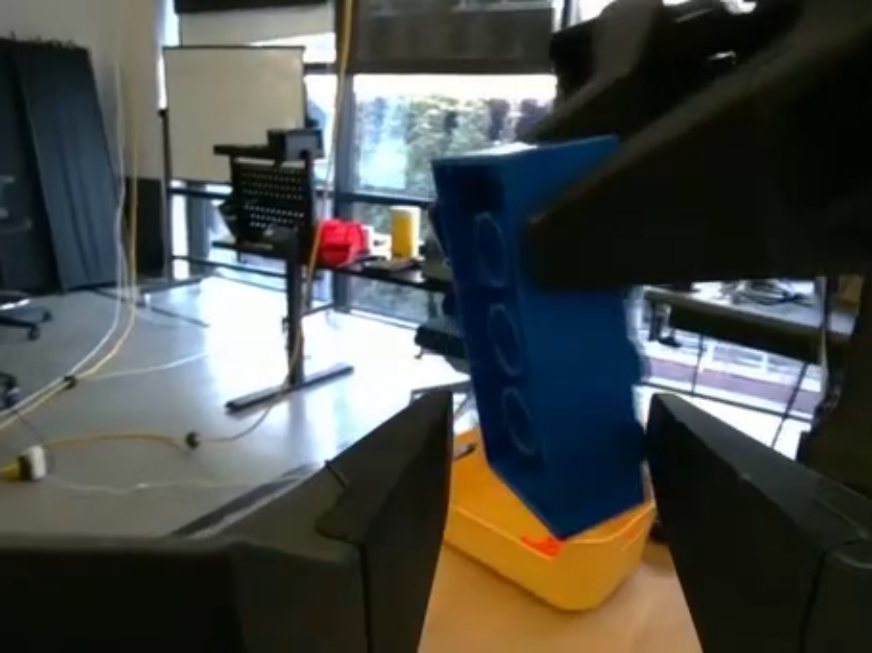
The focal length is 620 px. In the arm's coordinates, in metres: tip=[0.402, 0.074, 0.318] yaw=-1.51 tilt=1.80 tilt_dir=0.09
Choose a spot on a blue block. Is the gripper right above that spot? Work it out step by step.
Blue block: at (548, 342)
Spot straight below the gripper: (545, 481)
Offset right in the image ≈ -0.004 m
Offset up in the image ≈ -0.010 m, after correcting for the viewing angle (in raw pixels, the point is above the landing spot)
Image right, in the arm's axes = (cos(yaw), sin(yaw)) = (cos(-1.51), sin(-1.51)) = (0.061, -0.998)
Image up, in the arm's axes = (-sin(yaw), cos(yaw)) = (0.998, 0.061)
Move = offset right · image right + offset up · image up = -0.004 · (0.061, -0.998) + (-0.010) · (0.998, 0.061) = (-0.010, 0.003) m
New position = tip + move = (0.402, 0.074) + (-0.010, 0.003) = (0.392, 0.077) m
Length of the move = √((-0.010)² + 0.003²) = 0.010 m
Lined up (within 0.02 m)? 0.010 < 0.02, so yes
